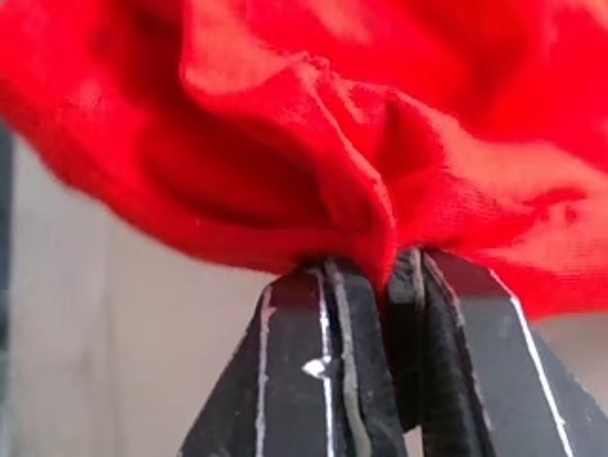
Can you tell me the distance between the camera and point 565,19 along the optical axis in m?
0.122

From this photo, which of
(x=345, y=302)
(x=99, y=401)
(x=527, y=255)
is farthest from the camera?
(x=99, y=401)

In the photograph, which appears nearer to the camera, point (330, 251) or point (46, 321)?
point (330, 251)

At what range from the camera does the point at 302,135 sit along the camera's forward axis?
0.089m

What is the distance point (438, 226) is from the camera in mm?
91

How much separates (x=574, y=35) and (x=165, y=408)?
10.6cm

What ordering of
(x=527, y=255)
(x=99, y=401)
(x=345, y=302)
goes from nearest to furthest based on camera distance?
(x=345, y=302) < (x=527, y=255) < (x=99, y=401)

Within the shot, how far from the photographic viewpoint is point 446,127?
3.81 inches

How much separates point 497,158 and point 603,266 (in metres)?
0.027

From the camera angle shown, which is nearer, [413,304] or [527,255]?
[413,304]

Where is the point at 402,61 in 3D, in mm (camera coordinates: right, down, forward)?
(16, -26, 116)

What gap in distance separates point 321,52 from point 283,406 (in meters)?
0.059

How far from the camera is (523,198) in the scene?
103 mm

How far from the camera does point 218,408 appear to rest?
6.9 cm

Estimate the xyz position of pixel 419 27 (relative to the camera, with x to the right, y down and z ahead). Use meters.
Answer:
(0.019, -0.033, 0.120)

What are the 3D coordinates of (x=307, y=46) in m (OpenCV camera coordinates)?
(0.001, -0.026, 0.107)

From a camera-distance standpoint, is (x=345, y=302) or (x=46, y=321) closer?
(x=345, y=302)

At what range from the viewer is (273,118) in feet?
0.294

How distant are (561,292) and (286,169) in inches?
1.86

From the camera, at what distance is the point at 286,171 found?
94 mm

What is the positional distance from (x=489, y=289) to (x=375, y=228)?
15mm

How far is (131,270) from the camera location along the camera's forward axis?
16.4 centimetres

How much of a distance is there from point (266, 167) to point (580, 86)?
5.9cm
